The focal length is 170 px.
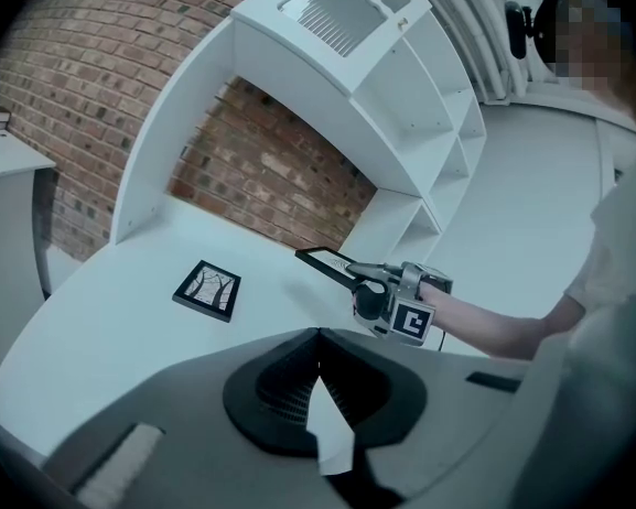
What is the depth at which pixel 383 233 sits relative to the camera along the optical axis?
581 mm

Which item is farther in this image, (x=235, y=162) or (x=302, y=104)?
(x=235, y=162)

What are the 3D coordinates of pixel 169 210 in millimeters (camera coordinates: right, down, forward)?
(-449, -129, 392)

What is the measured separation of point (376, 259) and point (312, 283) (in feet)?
0.87

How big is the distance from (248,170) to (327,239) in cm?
45.1

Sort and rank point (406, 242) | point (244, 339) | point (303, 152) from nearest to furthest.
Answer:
point (244, 339) → point (303, 152) → point (406, 242)

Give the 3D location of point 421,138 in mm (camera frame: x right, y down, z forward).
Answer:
(428, -473, 533)

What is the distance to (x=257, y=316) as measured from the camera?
13.15 inches

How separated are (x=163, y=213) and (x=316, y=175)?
1.809ft

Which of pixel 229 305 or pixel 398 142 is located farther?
pixel 398 142

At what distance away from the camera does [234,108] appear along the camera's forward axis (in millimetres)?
392

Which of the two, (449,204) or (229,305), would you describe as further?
(449,204)

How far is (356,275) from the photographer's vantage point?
308 millimetres

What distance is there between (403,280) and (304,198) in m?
0.52

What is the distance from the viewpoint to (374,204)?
65.8 cm

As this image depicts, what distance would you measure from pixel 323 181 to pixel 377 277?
49.5cm

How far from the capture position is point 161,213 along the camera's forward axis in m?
0.38

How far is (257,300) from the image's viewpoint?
1.244 ft

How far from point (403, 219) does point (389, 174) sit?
0.16 metres

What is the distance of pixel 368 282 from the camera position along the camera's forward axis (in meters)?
0.31

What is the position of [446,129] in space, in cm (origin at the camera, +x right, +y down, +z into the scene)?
(49.5, -47.2, 44.7)

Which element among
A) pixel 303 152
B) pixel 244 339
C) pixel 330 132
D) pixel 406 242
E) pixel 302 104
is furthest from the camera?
pixel 406 242

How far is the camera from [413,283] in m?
0.23
